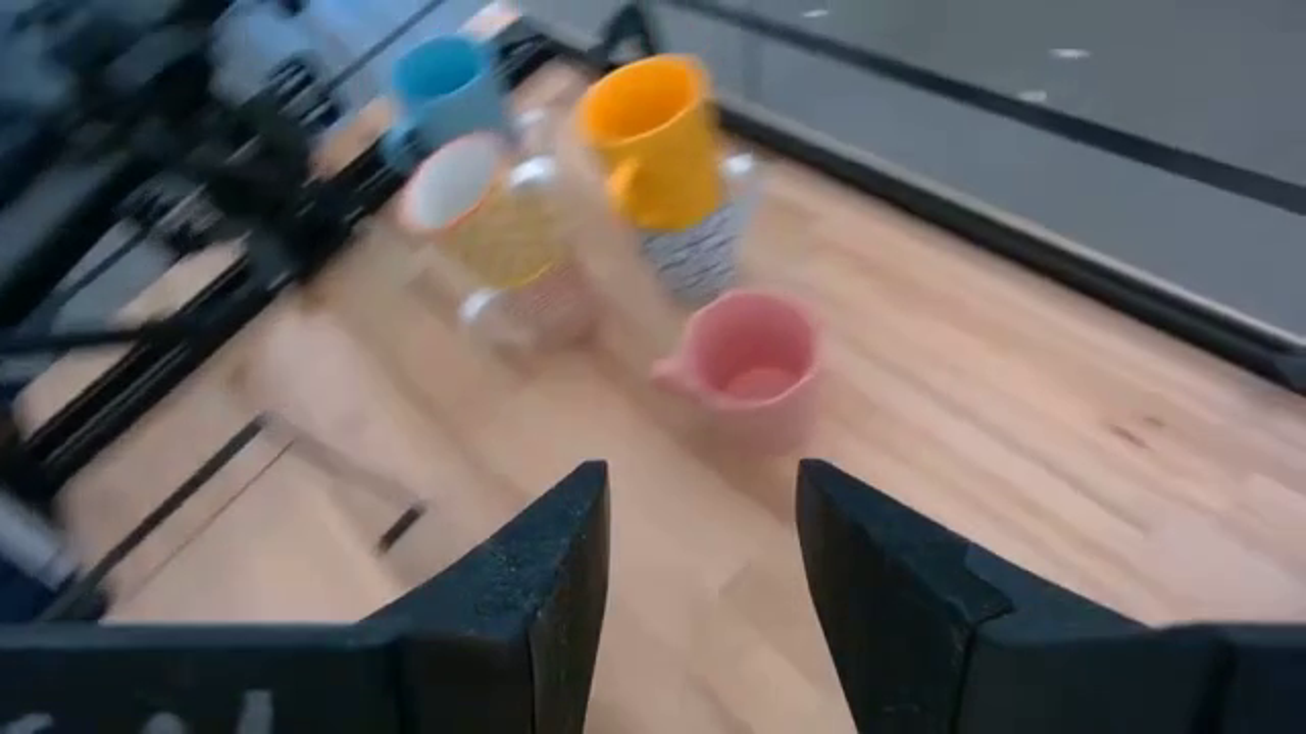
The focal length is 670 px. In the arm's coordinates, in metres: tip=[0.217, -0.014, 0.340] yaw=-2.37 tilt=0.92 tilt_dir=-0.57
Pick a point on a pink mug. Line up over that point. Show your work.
Pink mug: at (741, 365)
Going straight down, the gripper lands at: (838, 690)
Error right in the image ≈ -0.041 m
Error up in the image ≈ 0.226 m
Image right, in the arm's axes = (cos(yaw), sin(yaw)) = (cos(-2.37), sin(-2.37)) = (-0.717, -0.697)
Image up, in the arm's axes = (-sin(yaw), cos(yaw)) = (0.697, -0.717)
Move = error right · image right + error up · image up = -0.041 · (-0.717, -0.697) + 0.226 · (0.697, -0.717) = (0.187, -0.133) m
New position = tip + move = (0.217, -0.014) + (0.187, -0.133) = (0.404, -0.147) m
Length of the move = √(0.187² + (-0.133)²) = 0.229 m
Lined up already (within 0.02 m)? 0.229 ≥ 0.02, so no
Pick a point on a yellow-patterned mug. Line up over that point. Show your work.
Yellow-patterned mug: at (645, 94)
Going straight down, the gripper lands at: (838, 690)
Error right in the image ≈ -0.073 m
Error up in the image ≈ 0.371 m
Image right, in the arm's axes = (cos(yaw), sin(yaw)) = (cos(-2.37), sin(-2.37)) = (-0.717, -0.697)
Image up, in the arm's axes = (-sin(yaw), cos(yaw)) = (0.697, -0.717)
Move = error right · image right + error up · image up = -0.073 · (-0.717, -0.697) + 0.371 · (0.697, -0.717) = (0.311, -0.215) m
New position = tip + move = (0.217, -0.014) + (0.311, -0.215) = (0.528, -0.229) m
Length of the move = √(0.311² + (-0.215)²) = 0.378 m
Lined up already (within 0.02 m)? 0.378 ≥ 0.02, so no
